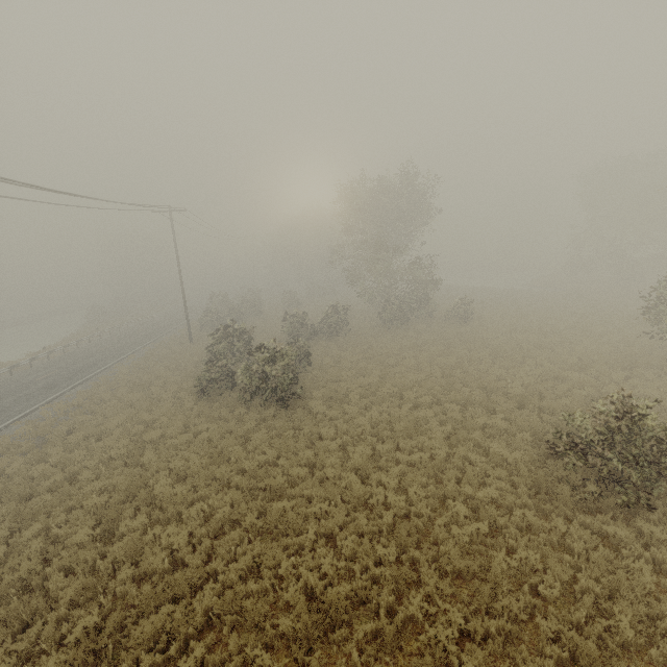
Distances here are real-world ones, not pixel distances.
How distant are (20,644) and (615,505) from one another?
13622 millimetres

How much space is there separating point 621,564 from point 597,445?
2.63 meters

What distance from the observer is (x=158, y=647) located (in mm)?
6465

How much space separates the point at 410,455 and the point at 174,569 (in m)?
7.34

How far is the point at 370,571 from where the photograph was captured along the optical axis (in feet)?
24.8

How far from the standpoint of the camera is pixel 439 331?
26.5 meters

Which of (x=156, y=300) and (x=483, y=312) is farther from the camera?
(x=156, y=300)

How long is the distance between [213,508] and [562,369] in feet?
59.0

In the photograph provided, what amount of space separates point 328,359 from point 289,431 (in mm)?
9181

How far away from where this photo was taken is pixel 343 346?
2561 cm

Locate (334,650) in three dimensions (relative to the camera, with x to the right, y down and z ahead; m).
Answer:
(0.01, 5.97, 6.28)

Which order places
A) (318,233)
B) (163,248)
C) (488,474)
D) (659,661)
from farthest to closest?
(163,248)
(318,233)
(488,474)
(659,661)

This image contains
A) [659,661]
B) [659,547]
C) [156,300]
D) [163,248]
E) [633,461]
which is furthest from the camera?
[163,248]

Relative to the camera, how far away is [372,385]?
17.1m

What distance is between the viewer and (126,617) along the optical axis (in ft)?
23.9

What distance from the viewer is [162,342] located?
1238 inches

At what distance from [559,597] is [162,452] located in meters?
12.9

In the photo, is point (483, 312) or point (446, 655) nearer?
point (446, 655)

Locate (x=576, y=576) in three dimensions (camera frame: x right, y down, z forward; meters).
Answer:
(5.31, 5.31, 7.28)

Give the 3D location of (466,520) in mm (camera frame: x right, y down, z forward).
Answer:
(3390, 4772, 8508)

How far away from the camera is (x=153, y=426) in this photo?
15.8m

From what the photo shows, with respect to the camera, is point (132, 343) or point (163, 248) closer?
point (132, 343)
